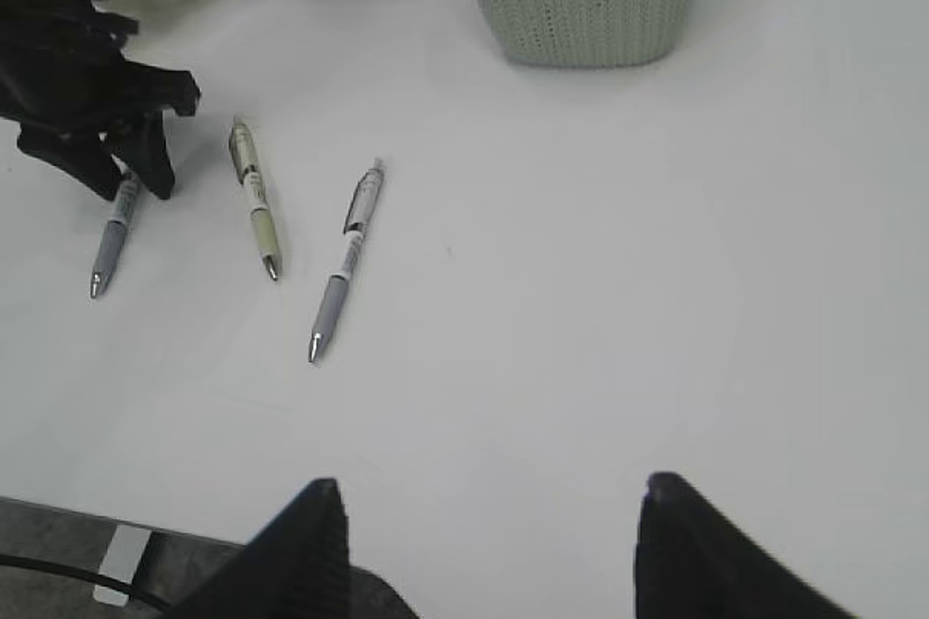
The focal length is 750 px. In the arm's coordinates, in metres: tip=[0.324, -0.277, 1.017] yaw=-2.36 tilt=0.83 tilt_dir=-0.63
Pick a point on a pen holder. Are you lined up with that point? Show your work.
Pen holder: at (541, 31)
Spot straight below the gripper: (571, 598)
Gap right in the image ≈ 0.001 m
Gap up in the image ≈ 0.342 m
Image right, in the arm's axes = (cos(yaw), sin(yaw)) = (cos(-2.36), sin(-2.36)) = (-0.710, -0.704)
Image up, in the arm's axes = (-sin(yaw), cos(yaw)) = (0.704, -0.710)
Move = gap right * image right + gap up * image up = 0.001 * (-0.710, -0.704) + 0.342 * (0.704, -0.710) = (0.240, -0.244) m
Target = tip + move = (0.324, -0.277) + (0.240, -0.244) = (0.564, -0.521) m
Length of the move = sqrt(0.240^2 + (-0.244)^2) = 0.342 m
Lined up (within 0.02 m)? 0.342 >= 0.02, so no
